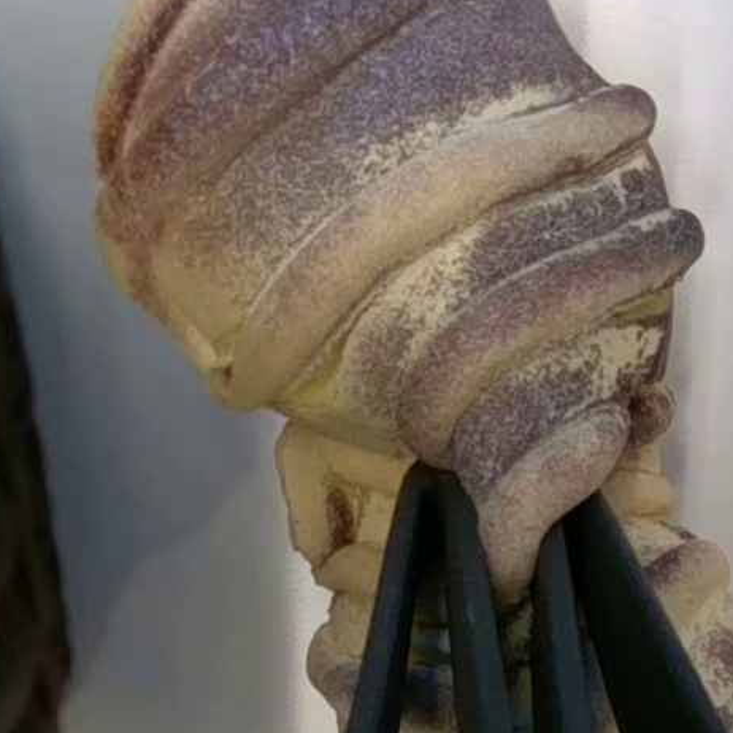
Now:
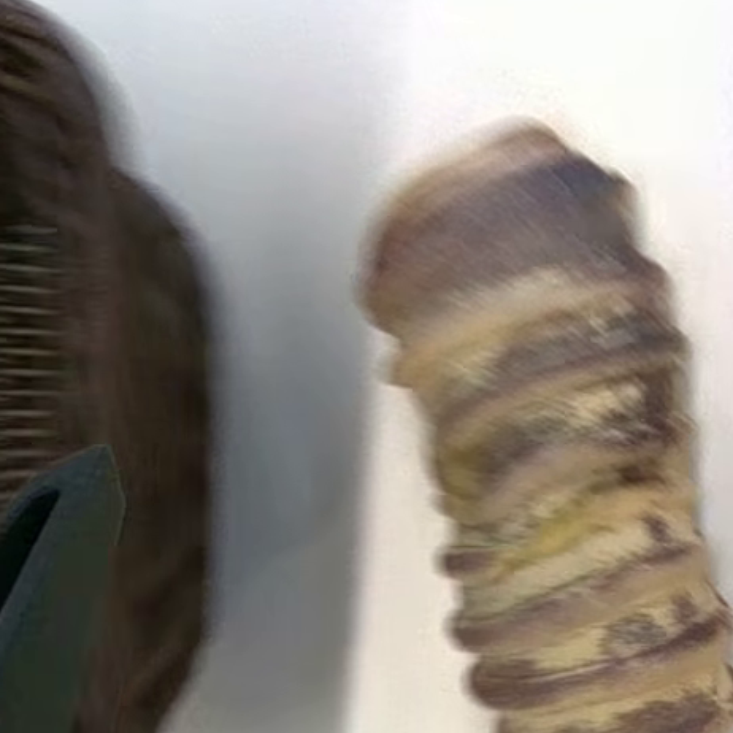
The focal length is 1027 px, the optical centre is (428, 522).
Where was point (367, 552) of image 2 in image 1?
[272, 542]
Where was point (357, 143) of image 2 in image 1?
out of view
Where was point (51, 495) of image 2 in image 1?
on the gripper
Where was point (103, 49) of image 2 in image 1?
out of view
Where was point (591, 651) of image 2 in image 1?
out of view
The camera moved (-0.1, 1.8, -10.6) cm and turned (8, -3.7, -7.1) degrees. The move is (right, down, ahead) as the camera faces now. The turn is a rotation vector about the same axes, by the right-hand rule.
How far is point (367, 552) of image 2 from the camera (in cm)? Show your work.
Match in image 1: (272, 542)
Lens distortion: small
Corrected for the turn = (272, 542) rotated by (-8, 3.7, 7.1) degrees = (328, 670)
Shift in y = 670 − 552 = 118 px
Pixels from centre = 670 − 522 = 148 px
Depth = (focal length × move down − pixels from centre × move ahead) / shift = (1027 × 1.8 − 148 × (-10.6)) / 118 = (1848.6 − (-1568.8)) / 118 = 3417.4 / 118 = 29.0 cm
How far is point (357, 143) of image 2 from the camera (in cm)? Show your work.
Match in image 1: out of view, so can't triangulate
Estimated depth ≈ 27.6 cm
